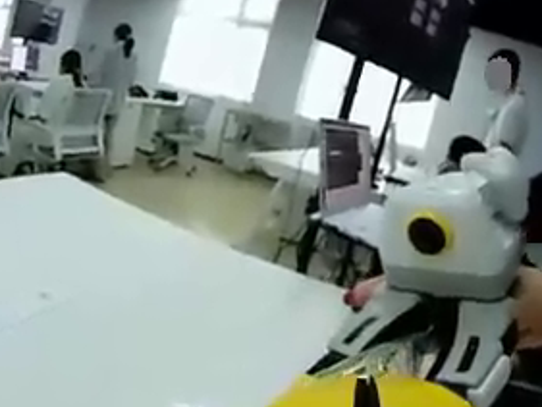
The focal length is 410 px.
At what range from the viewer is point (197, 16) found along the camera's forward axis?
5.354 meters

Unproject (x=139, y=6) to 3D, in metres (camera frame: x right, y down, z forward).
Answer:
(-2.203, -2.976, 5.666)

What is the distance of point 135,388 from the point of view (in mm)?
458

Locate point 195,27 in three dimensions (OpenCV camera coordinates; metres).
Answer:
(-1.165, -2.439, 5.388)

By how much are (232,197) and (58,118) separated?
201.6 cm

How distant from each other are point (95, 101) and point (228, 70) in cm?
268.8

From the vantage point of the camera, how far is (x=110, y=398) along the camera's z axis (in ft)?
1.405

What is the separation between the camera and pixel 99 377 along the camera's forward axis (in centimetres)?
45.9

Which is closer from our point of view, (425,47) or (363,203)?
(425,47)

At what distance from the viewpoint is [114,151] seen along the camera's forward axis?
4.091 m

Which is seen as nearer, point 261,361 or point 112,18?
point 261,361

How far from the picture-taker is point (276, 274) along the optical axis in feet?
2.907

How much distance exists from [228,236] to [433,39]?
2443mm

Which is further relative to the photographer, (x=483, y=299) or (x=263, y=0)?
(x=263, y=0)

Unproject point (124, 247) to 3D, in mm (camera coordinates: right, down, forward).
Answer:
(-320, 95, 840)

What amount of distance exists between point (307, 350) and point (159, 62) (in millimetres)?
5744

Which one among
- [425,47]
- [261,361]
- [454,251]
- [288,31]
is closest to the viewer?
[454,251]

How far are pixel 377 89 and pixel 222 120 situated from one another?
2.012 meters

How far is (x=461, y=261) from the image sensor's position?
0.189m

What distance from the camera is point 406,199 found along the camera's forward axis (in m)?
0.201

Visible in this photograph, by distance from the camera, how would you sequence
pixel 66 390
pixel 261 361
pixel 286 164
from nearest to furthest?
pixel 66 390, pixel 261 361, pixel 286 164

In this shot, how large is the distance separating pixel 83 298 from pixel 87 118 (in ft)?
8.922

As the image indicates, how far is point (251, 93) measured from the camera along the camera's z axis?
17.112 feet
